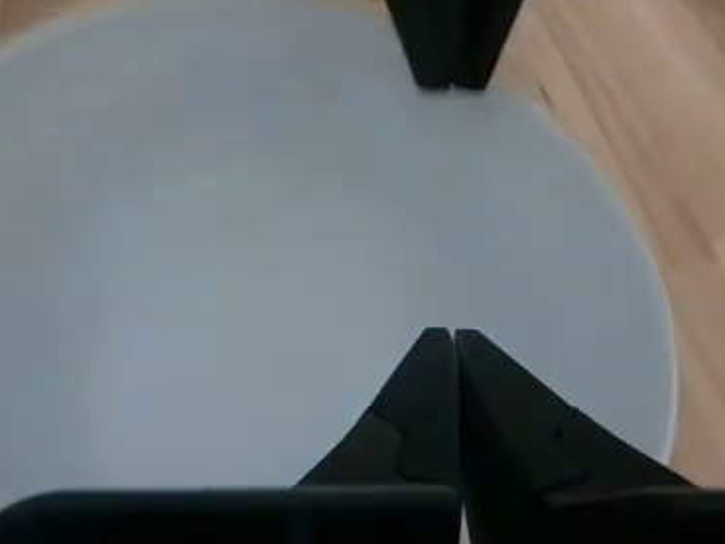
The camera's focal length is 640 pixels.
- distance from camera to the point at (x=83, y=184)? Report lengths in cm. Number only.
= 17.7
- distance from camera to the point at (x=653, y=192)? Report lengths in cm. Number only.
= 33.8
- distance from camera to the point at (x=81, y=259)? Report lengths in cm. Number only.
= 18.0
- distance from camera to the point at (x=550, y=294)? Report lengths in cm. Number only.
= 17.4
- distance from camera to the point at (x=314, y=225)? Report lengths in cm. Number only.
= 20.4
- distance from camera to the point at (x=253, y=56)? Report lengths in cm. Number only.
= 18.1
